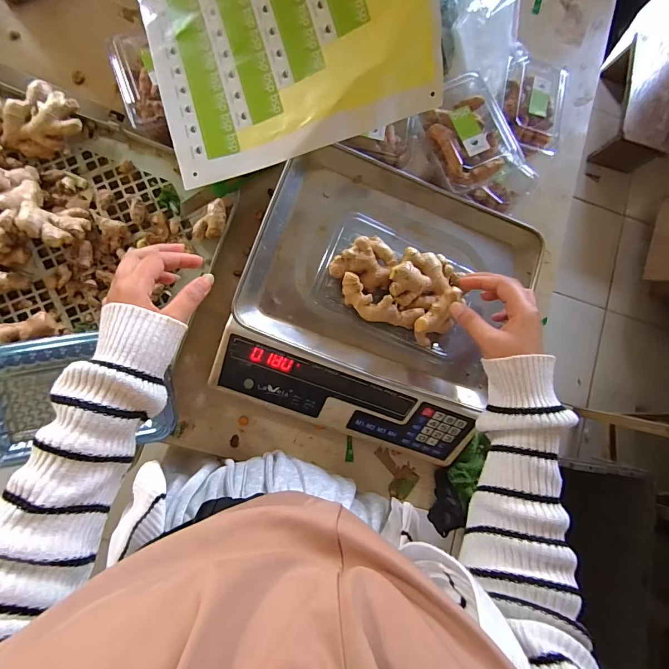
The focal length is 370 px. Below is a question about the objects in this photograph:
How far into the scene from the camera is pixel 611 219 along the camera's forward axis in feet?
4.699

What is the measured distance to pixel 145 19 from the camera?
17.27 inches

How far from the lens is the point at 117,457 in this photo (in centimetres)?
29.3

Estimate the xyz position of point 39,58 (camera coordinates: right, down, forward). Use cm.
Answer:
(-39.2, -36.7, 48.7)

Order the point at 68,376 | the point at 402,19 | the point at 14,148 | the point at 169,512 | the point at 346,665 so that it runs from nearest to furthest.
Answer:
the point at 346,665 → the point at 68,376 → the point at 169,512 → the point at 402,19 → the point at 14,148

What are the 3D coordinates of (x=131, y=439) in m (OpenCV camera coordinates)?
(-0.168, 0.088, 0.304)

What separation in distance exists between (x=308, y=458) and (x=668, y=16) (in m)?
1.954

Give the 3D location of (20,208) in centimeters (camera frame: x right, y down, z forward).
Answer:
(-34.4, -13.8, 40.2)

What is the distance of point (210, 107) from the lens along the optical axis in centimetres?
42.4

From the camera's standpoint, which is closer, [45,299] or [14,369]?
[14,369]

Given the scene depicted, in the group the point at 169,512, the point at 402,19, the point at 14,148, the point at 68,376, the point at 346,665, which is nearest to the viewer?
the point at 346,665

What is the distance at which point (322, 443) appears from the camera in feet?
1.643

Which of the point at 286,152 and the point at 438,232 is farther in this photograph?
the point at 438,232

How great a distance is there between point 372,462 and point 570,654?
10.88 inches

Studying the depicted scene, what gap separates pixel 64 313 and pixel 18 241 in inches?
3.59

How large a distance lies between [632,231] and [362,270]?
1493 millimetres

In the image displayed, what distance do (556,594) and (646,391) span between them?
4.911 ft

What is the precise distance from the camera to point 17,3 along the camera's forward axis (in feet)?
1.582

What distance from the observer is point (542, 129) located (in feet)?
1.812

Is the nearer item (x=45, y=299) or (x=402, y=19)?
(x=402, y=19)

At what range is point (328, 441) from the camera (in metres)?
0.502

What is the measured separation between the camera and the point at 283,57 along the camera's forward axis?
41.3cm

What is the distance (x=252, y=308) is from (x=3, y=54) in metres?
0.483
